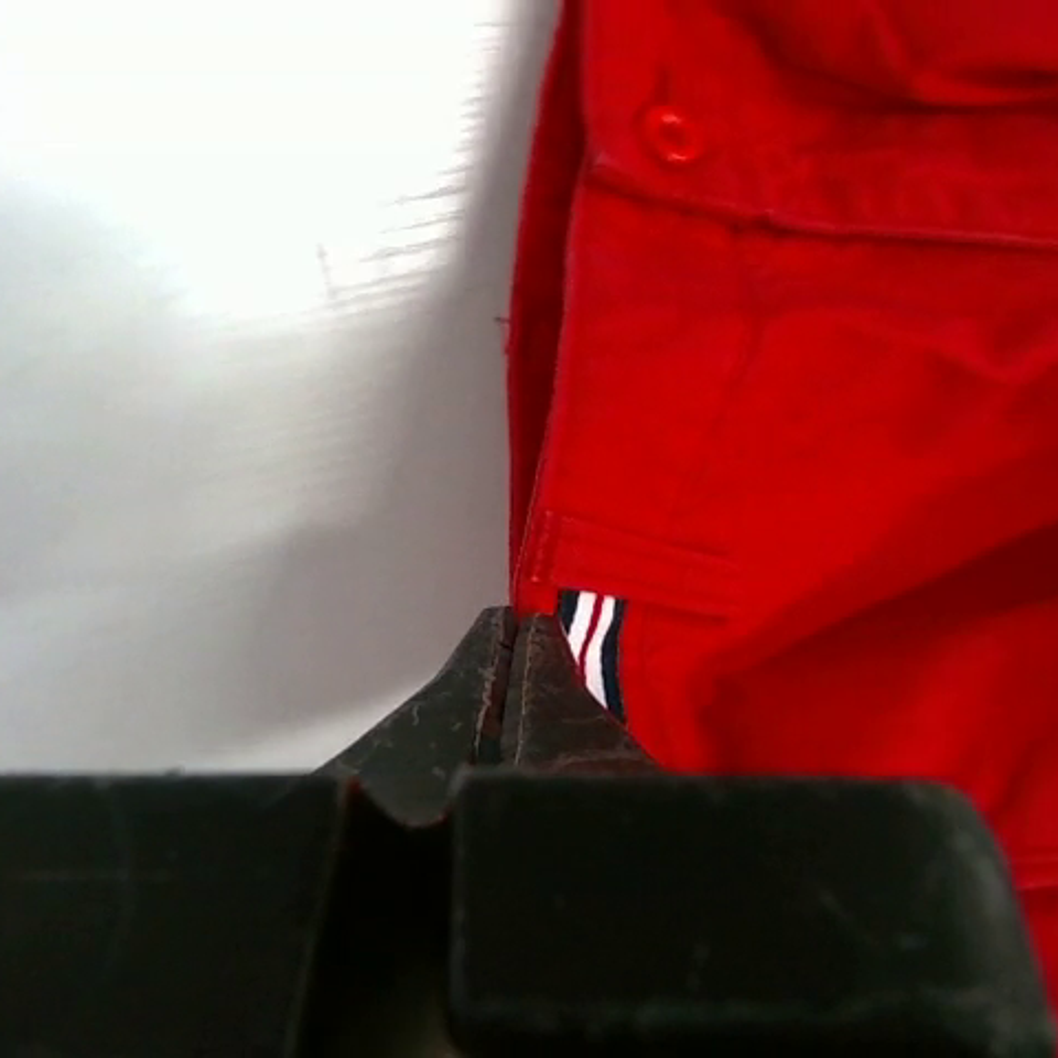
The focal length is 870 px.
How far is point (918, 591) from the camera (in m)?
0.191
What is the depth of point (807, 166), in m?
0.152
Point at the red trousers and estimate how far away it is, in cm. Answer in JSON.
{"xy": [891, 351], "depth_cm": 15.7}
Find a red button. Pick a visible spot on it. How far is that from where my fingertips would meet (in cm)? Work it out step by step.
Where the fingertips would meet: pixel (523, 634), depth ≈ 14.9 cm
Red button: pixel (671, 133), depth ≈ 14.6 cm
Forward = object depth − fingertip depth = 14.6 − 14.9 = -0.3 cm
Right of the fingertips ≈ 2.5 cm
Down from the fingertips ≈ -8.5 cm
Distance = √(forward² + right² + down²) = √((-0.3)² + 2.5² + (-8.5)²) = 8.9 cm
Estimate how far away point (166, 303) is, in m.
0.182
